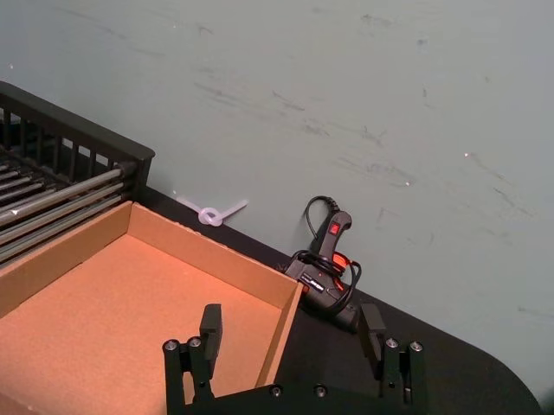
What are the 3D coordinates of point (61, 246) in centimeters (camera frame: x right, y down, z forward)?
(-17.7, 2.8, 27.4)

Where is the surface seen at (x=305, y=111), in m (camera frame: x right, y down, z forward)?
(0.029, -0.109, 0.369)

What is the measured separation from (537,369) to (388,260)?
21.3cm

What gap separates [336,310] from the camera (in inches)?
13.44

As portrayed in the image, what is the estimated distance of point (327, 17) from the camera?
1.085ft

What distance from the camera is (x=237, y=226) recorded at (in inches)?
17.73

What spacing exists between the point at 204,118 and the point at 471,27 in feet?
0.94

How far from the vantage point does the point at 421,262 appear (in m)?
0.39

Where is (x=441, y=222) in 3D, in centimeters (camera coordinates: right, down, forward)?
(17.5, 1.1, 36.5)

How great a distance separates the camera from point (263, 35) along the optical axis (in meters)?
0.36

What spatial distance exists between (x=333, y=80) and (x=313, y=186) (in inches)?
4.57

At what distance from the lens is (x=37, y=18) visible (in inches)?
17.36

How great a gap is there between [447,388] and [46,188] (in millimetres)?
472

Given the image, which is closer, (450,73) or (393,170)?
(450,73)

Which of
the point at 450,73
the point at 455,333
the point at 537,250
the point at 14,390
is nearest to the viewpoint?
the point at 14,390

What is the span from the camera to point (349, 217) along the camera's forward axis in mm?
378

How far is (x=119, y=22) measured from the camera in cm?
40.5

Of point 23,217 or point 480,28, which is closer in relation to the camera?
point 23,217

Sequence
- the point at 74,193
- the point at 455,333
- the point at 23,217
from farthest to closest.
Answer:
the point at 455,333
the point at 74,193
the point at 23,217

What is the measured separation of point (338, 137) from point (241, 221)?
0.17m

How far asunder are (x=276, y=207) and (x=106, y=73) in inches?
10.99

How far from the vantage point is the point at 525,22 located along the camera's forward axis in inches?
11.20
